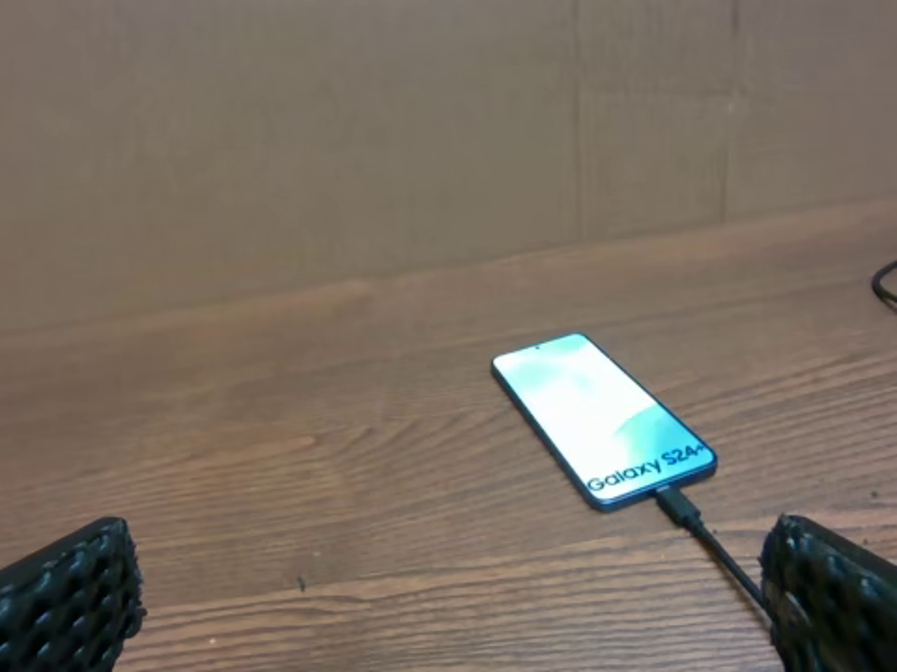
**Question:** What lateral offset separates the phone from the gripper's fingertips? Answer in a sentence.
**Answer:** To be in line with the phone, the fingertips should slide 10.9 cm to the right.

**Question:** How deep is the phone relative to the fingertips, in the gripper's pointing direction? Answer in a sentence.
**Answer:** The approach-axis offset between the TCP and the phone is 20.6 cm.

